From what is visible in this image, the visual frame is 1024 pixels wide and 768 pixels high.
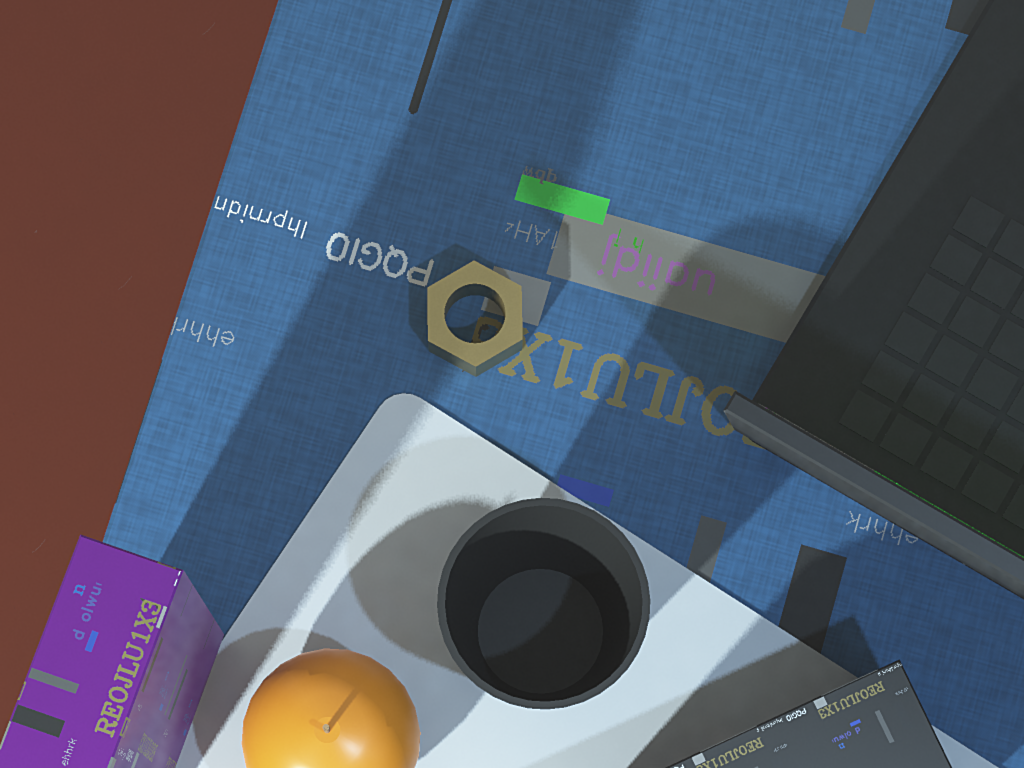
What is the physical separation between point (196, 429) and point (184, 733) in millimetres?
126

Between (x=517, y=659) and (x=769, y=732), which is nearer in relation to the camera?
(x=769, y=732)

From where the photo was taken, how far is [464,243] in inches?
52.00

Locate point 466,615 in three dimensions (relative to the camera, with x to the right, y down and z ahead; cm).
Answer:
(-1.8, 9.1, 125.3)

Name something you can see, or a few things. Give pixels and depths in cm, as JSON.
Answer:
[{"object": "nut", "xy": [459, 289], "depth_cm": 129.9}]

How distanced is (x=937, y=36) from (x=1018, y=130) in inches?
2.19

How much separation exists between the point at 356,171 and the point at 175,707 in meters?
0.249

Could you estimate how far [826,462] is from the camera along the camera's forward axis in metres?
1.088

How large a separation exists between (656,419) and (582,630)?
93 mm

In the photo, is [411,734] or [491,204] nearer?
[411,734]

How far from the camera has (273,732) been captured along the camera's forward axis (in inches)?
47.95

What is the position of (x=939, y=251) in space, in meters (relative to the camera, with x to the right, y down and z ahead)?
(0.176, -0.054, 1.308)

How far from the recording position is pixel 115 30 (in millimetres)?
2157

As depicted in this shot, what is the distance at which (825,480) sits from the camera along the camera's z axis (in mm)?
1250

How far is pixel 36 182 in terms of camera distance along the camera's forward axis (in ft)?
7.004

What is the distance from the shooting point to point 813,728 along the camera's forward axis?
1199 mm

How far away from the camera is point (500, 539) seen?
48.67 inches

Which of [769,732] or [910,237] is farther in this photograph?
[910,237]
